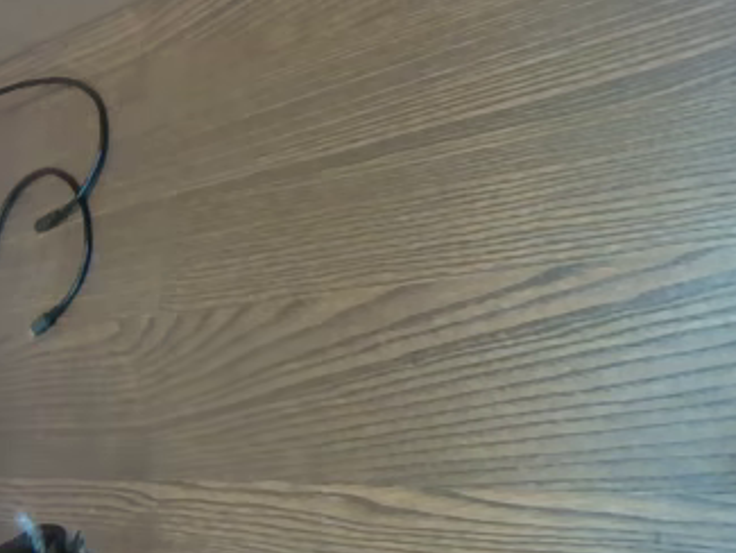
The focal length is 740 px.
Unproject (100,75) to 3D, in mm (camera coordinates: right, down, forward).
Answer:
(-217, -165, 642)

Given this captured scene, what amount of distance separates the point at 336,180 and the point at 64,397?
1.029 ft

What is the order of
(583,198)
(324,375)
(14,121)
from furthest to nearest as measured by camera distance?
(14,121)
(324,375)
(583,198)

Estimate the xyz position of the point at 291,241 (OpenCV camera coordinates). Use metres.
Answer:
(-0.049, -0.023, 0.503)

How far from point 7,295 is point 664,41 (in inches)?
23.09

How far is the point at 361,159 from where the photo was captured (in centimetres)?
47.5

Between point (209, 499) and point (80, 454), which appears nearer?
point (209, 499)

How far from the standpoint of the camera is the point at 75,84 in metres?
0.661

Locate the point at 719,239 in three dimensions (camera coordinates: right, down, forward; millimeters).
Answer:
(172, -19, 342)

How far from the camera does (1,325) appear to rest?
69.2 cm

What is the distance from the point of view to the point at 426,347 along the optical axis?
43.3 cm

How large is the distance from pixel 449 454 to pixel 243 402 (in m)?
0.164

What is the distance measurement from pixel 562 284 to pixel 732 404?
0.346ft

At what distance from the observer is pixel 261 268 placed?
1.695ft

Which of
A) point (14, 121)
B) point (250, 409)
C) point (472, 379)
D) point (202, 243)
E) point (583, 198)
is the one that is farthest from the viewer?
point (14, 121)

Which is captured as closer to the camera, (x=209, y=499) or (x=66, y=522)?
(x=209, y=499)

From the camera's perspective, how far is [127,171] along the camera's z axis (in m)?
0.609

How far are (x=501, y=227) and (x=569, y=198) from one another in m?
0.043

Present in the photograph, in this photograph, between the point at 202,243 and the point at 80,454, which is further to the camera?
the point at 80,454

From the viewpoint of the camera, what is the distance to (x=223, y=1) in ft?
1.851

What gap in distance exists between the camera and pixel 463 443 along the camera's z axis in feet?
1.354

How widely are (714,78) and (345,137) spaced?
0.229 metres

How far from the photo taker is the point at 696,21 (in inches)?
14.11
